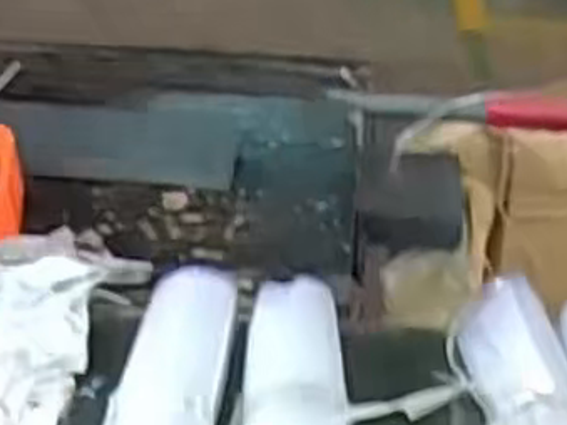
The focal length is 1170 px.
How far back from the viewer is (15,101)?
3.908ft

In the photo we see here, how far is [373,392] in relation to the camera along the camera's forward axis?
0.818 meters

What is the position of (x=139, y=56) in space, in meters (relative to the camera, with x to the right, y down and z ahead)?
(-0.179, -0.194, 1.471)

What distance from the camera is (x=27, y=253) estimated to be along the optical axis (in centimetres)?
93.0

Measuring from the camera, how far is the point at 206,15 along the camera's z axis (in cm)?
254.6

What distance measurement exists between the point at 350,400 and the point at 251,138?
40.1 centimetres

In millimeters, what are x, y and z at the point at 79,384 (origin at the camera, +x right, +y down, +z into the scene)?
(-146, 122, 831)

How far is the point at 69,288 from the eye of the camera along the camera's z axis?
0.894 meters

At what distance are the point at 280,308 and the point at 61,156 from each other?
0.349 meters

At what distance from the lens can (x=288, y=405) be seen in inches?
29.98

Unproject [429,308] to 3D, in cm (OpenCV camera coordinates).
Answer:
(13.9, 9.2, 111.2)

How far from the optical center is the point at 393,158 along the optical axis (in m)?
1.166

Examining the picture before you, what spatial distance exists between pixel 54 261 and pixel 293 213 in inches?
8.76

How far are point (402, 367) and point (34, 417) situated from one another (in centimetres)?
26.2

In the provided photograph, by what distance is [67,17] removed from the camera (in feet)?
8.919

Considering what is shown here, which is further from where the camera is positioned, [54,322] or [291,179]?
[291,179]

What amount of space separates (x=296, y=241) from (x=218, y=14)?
1.583m

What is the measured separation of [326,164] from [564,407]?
0.418 metres

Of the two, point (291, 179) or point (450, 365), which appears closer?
point (450, 365)

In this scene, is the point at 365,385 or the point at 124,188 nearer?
the point at 365,385

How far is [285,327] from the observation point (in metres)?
0.815
